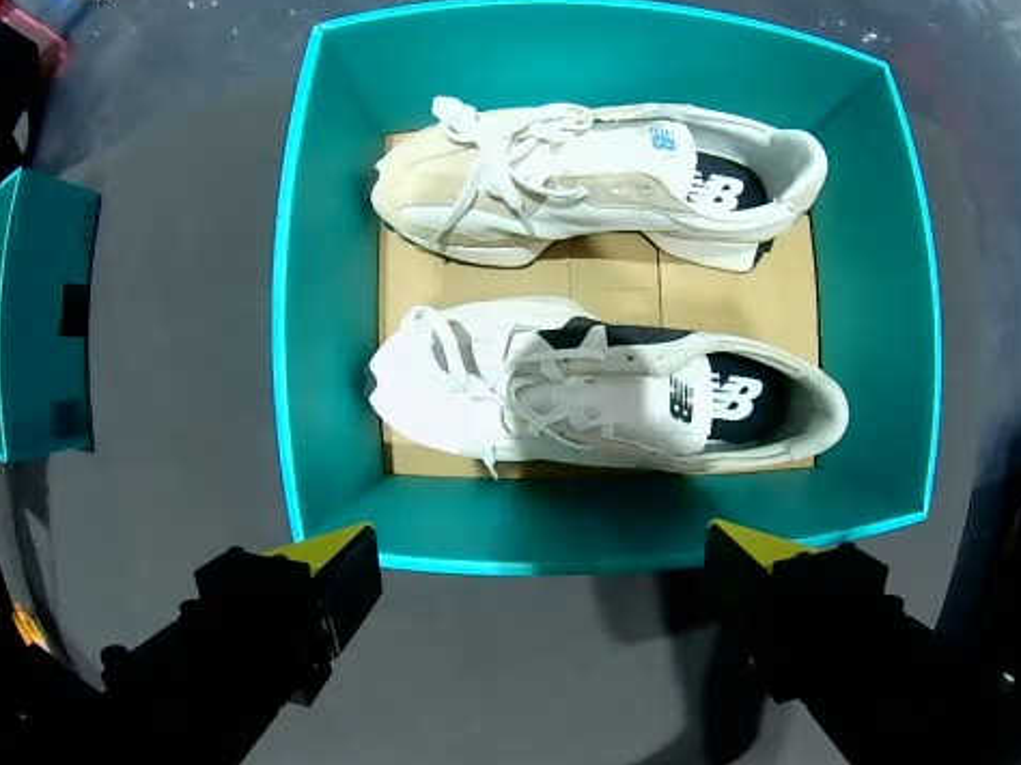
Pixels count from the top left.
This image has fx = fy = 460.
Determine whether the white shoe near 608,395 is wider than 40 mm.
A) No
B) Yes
B) Yes

